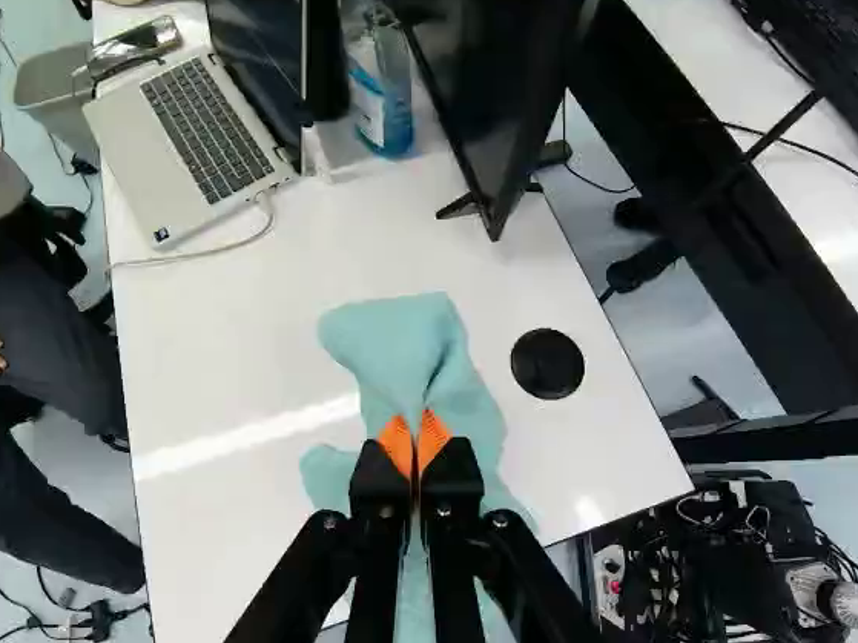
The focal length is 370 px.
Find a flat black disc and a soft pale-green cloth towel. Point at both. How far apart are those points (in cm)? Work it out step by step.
Flat black disc: pixel (545, 364), depth ≈ 44.7 cm
Soft pale-green cloth towel: pixel (398, 341), depth ≈ 20.6 cm
Difference in the image plane ≈ 17.1 cm
Depth difference = 44.7 - 20.6 = 24.1 cm
Straight-line distance = √(difference in the image plane² + depth difference²) = √(17.1² + 24.1²) = 29.6 cm
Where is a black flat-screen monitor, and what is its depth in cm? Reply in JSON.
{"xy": [498, 71], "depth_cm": 31.9}
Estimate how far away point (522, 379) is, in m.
0.443
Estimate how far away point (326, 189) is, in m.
0.519
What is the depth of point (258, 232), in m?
0.496
